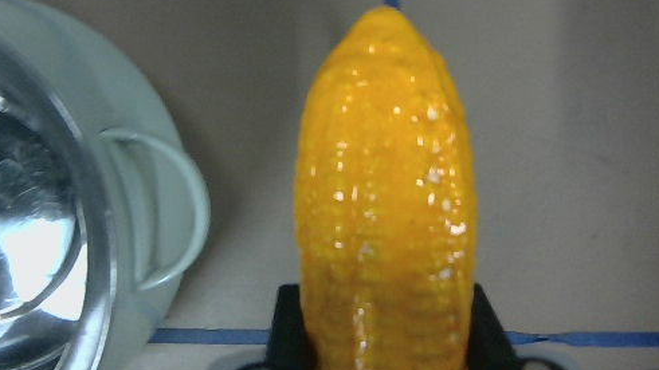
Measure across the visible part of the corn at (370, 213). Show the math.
Physical size ≈ 3.9 cm
Endpoints: (294, 213), (477, 213)
Size in the image = 477 − 294 = 183 px
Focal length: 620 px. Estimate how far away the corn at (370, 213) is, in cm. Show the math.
Depth = focal length × physical size ÷ size in the image = 620 × 3.9 ÷ 183 = 13.2 cm
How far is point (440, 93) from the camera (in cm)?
13.3
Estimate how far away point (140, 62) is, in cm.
38.8
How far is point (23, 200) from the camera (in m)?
0.36
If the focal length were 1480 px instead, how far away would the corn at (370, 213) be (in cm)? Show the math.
Depth = focal length × physical size ÷ size in the image = 1480 × 3.9 ÷ 183 = 31.5 cm
